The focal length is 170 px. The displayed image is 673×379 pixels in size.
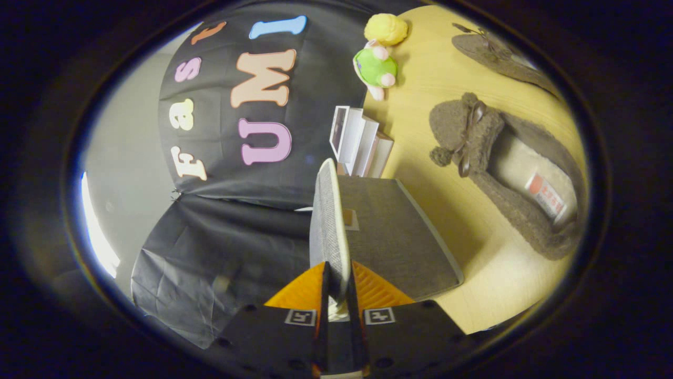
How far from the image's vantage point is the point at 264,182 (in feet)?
3.486

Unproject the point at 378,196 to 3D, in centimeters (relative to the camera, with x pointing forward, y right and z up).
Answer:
(30.2, 6.6, -0.1)

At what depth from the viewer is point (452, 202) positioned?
227mm

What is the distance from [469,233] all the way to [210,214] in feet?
4.022

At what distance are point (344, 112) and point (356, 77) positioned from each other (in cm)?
46.2

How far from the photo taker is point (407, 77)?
30.0 cm

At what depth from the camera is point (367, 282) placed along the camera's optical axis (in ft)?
0.346

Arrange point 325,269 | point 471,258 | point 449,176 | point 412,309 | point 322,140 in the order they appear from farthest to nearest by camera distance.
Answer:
point 322,140 → point 449,176 → point 471,258 → point 325,269 → point 412,309

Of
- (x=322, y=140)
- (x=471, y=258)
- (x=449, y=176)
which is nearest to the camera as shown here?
(x=471, y=258)

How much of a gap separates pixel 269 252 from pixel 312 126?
0.772 metres

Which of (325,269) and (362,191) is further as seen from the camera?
(362,191)

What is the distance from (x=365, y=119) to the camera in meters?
0.377

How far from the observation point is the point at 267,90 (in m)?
0.652

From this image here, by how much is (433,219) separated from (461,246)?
0.264 feet

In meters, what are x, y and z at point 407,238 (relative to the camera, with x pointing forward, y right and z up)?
(0.221, 0.092, -0.067)

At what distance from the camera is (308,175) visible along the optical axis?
41.88 inches

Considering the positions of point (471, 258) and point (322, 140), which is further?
point (322, 140)

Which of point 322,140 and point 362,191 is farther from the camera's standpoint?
point 322,140

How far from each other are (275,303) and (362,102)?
3.099 feet

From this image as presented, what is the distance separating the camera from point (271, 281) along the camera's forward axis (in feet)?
2.056

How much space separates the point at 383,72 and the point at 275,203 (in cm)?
105.6

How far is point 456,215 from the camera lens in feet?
0.711

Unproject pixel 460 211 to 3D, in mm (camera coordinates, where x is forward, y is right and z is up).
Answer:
(210, 176, -25)
